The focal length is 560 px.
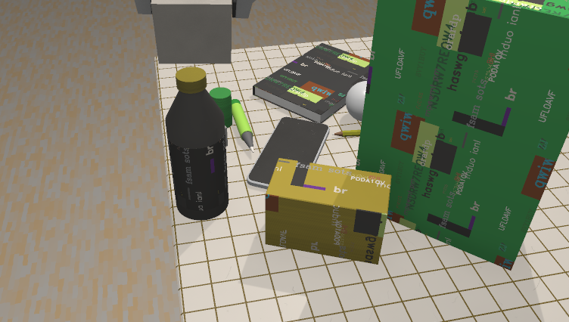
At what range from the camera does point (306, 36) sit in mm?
2871

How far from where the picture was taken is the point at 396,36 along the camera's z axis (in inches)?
20.03

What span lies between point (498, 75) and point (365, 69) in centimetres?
40.3

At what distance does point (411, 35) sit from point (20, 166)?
6.086ft

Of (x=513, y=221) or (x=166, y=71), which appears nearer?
(x=513, y=221)

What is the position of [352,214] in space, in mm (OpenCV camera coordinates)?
(67, 52, 547)

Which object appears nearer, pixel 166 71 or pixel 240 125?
pixel 240 125

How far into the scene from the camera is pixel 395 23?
50.2 centimetres

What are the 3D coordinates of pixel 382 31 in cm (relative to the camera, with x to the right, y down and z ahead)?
(9.0, -11.9, 51.3)

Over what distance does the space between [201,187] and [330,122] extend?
0.256 metres

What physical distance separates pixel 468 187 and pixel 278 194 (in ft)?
0.619

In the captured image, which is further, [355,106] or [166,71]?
[166,71]

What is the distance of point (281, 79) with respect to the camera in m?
0.842

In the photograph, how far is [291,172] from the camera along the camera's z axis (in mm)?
583

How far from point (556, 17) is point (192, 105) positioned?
0.326 meters

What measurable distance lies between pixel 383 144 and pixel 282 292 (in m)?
0.183

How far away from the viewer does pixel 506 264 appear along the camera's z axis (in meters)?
0.580

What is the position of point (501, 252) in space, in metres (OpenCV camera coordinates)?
(0.222, 0.094, 0.576)

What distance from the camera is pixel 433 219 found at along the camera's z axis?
23.63 inches

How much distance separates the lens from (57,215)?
1.816 m

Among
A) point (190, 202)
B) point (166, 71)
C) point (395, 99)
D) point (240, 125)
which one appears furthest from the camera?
point (166, 71)

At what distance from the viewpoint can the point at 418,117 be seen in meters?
0.542

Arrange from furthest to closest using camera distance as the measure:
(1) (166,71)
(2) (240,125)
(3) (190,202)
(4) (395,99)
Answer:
(1) (166,71) → (2) (240,125) → (3) (190,202) → (4) (395,99)
